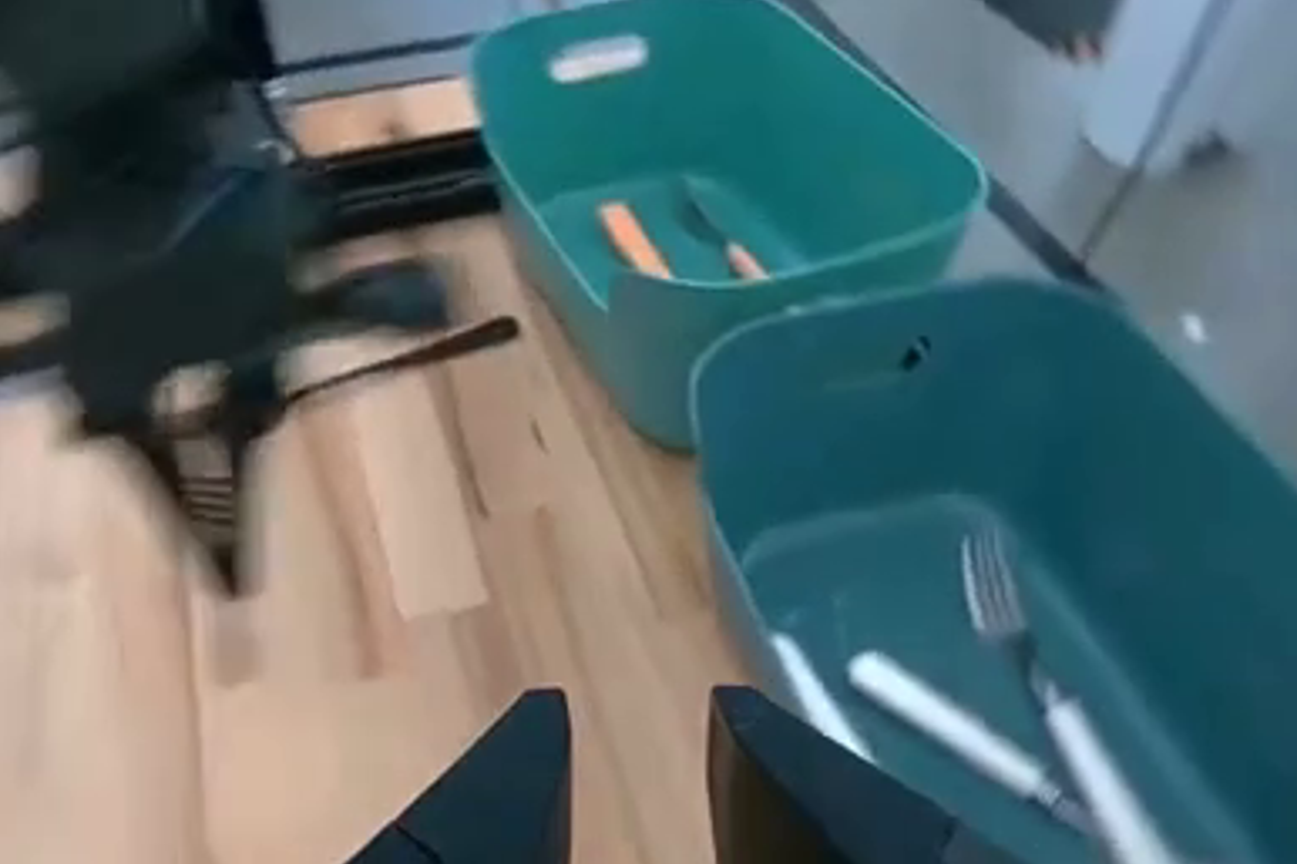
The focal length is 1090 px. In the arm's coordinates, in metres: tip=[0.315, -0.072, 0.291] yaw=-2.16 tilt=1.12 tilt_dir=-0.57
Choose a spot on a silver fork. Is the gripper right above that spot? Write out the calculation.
Silver fork: at (1127, 825)
Spot straight below the gripper: below the image
Gap right in the image: about 0.197 m
Gap up in the image: about 0.140 m
Image right, in the arm's axes = (cos(yaw), sin(yaw)) = (cos(-2.16), sin(-2.16)) = (-0.556, -0.831)
Image up, in the arm's axes = (-sin(yaw), cos(yaw)) = (0.831, -0.556)
Move = gap right * image right + gap up * image up = 0.197 * (-0.556, -0.831) + 0.140 * (0.831, -0.556) = (0.007, -0.242) m
Target = tip + move = (0.315, -0.072) + (0.007, -0.242) = (0.322, -0.314) m
Length of the move = sqrt(0.007^2 + (-0.242)^2) = 0.242 m
Lined up (within 0.02 m)? 0.242 >= 0.02, so no
